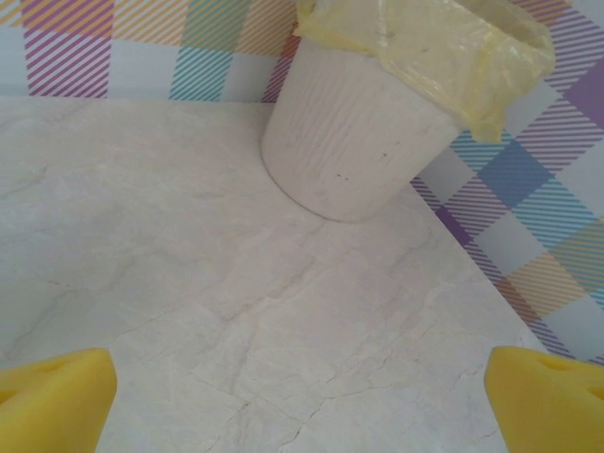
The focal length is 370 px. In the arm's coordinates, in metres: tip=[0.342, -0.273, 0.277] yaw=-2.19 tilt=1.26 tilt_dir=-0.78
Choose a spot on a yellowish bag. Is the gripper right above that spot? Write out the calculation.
Yellowish bag: pixel (425, 47)
Going straight down, the gripper lands: below the picture
Offset right in the picture: about 0.123 m
Offset up in the picture: about 0.313 m
Picture right, in the arm's axes = (cos(yaw), sin(yaw)) = (cos(-2.19), sin(-2.19)) = (-0.580, -0.814)
Picture up, in the arm's axes = (-sin(yaw), cos(yaw)) = (0.814, -0.580)
Move = offset right * picture right + offset up * picture up = 0.123 * (-0.580, -0.814) + 0.313 * (0.814, -0.580) = (0.183, -0.282) m
Goal = tip + move = (0.342, -0.273) + (0.183, -0.282) = (0.525, -0.555) m
Distance to move = sqrt(0.183^2 + (-0.282)^2) = 0.336 m
Lined up (within 0.02 m)? 0.336 >= 0.02, so no
